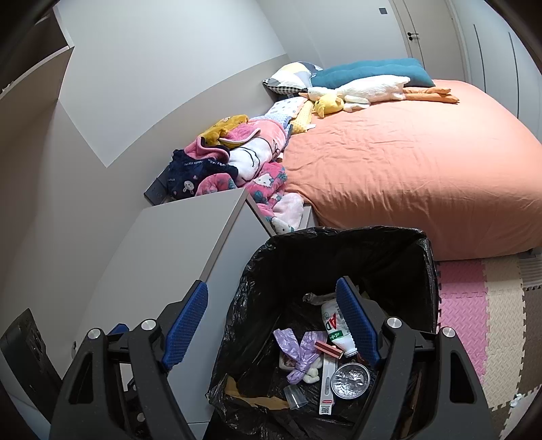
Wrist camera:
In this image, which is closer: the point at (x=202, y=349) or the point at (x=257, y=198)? The point at (x=202, y=349)
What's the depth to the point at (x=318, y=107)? About 1.198 m
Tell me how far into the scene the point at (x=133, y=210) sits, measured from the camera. About 0.648 m
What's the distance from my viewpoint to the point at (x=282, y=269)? About 0.459 m
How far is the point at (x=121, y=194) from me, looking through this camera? About 0.601 m
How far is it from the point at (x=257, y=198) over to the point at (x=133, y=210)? About 0.471 m
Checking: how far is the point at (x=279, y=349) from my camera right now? About 0.447 m
